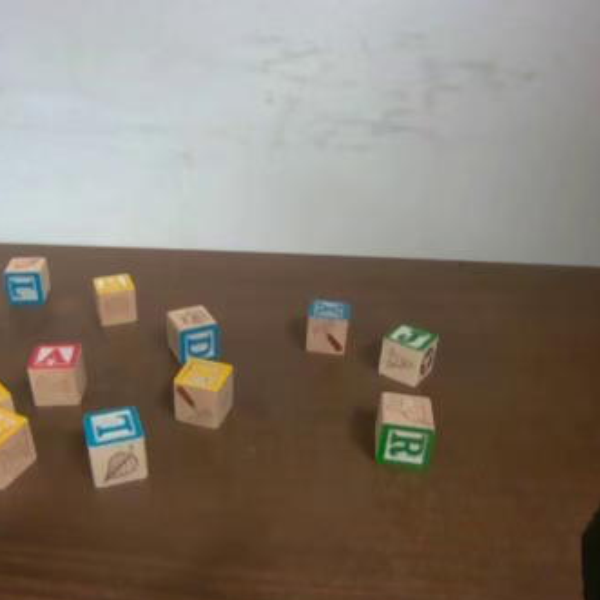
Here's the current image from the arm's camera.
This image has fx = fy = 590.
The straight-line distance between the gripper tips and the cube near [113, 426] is 0.25 m.
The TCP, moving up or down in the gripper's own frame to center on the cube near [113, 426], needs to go 0.12 m down.
